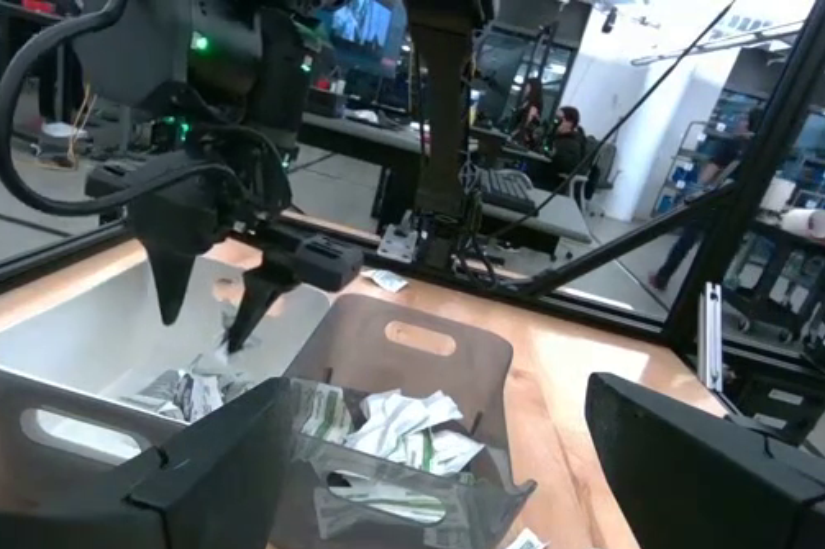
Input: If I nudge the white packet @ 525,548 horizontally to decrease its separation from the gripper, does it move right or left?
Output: left
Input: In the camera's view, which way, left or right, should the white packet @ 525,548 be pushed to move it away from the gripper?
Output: right
